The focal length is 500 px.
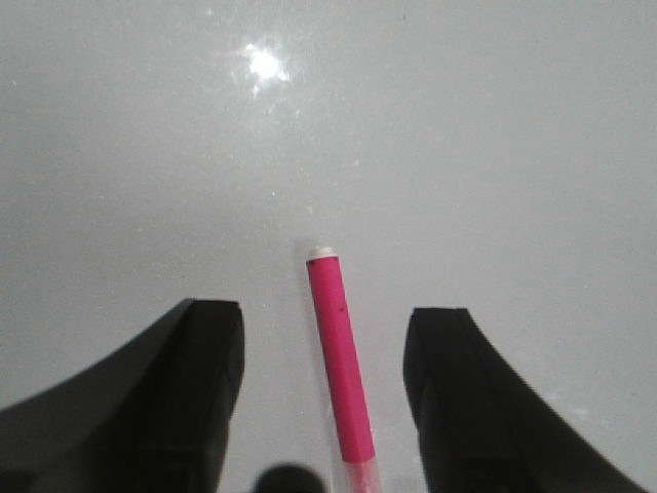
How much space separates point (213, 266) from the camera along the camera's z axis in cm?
25.2

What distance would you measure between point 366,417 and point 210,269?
10.3 centimetres

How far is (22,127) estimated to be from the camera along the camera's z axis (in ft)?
0.86

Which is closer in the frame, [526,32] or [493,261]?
[493,261]

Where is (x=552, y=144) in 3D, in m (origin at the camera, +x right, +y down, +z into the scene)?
(0.119, -0.042, 0.270)

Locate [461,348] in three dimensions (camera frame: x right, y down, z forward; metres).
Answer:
(0.025, 0.024, 0.096)

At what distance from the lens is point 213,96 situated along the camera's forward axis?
0.27 meters

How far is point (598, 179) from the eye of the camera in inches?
10.53

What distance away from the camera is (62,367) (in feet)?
0.79

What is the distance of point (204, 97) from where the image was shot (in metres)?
0.27

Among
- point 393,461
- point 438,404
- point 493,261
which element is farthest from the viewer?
point 493,261

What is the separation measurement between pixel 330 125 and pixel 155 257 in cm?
11.2

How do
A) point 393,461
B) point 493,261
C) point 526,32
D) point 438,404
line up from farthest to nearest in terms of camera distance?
point 526,32
point 493,261
point 393,461
point 438,404

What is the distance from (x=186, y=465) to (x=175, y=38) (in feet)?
0.82

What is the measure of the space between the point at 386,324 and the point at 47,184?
184mm

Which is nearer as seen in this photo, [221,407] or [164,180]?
[221,407]

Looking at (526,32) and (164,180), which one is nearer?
(164,180)

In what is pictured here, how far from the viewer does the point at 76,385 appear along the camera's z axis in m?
0.08

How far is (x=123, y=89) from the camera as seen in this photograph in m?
0.27

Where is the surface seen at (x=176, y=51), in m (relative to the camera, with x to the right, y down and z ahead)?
(-0.082, -0.092, 0.273)

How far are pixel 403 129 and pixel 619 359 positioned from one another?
0.16 metres

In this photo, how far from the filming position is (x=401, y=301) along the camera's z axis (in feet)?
0.83

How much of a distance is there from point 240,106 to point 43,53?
0.354ft
